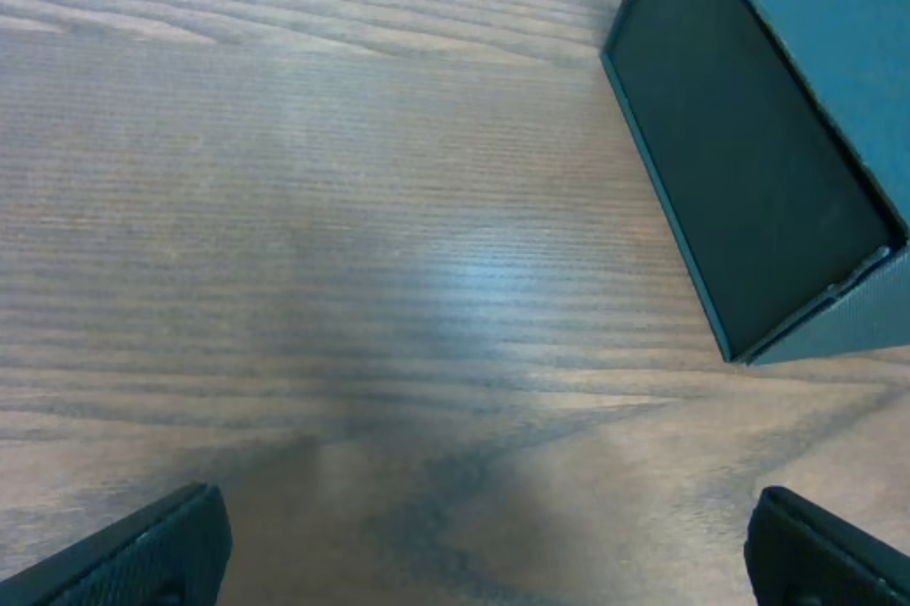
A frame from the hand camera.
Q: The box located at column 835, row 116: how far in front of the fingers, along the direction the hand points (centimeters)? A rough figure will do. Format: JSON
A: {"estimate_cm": 11}
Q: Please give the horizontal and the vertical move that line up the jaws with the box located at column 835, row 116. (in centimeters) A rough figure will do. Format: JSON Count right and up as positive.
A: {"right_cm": 11, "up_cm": 5}
